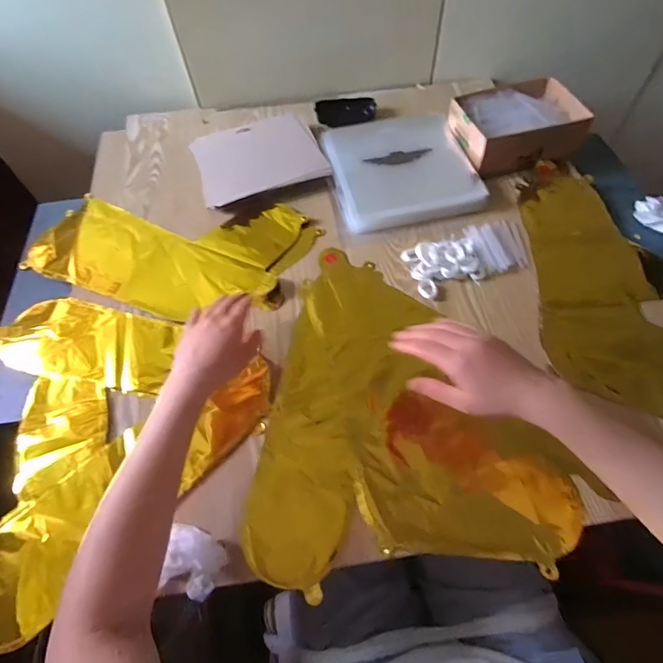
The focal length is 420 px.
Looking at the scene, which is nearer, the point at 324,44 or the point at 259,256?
the point at 259,256

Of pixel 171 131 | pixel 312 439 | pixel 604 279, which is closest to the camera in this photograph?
pixel 312 439

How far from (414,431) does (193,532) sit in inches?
10.04

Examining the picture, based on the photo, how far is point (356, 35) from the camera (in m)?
0.81

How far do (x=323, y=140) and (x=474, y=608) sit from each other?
732 mm

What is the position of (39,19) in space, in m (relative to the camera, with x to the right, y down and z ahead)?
(-0.570, -0.609, 0.810)

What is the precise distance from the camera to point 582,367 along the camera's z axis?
0.51m

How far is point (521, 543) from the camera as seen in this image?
411 mm

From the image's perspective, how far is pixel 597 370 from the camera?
1.650 ft

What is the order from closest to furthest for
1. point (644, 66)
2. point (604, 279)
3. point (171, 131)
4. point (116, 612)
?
point (116, 612) < point (604, 279) < point (171, 131) < point (644, 66)

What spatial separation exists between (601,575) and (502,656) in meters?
0.25

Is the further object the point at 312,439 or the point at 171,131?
the point at 171,131

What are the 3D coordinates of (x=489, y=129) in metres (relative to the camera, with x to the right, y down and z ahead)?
(0.247, -0.314, 0.648)

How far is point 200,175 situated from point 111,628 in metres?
0.63

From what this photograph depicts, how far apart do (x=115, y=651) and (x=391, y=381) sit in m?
0.35

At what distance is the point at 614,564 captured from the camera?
0.61m

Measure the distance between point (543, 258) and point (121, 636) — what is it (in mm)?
720

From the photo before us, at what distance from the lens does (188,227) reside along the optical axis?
2.136ft

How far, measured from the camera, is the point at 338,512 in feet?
1.43

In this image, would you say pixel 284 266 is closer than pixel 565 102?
Yes

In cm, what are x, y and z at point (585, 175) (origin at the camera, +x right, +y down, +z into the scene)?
(41.2, -25.3, 67.5)

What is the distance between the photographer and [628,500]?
35.7 cm

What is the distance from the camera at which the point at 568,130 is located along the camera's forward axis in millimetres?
662
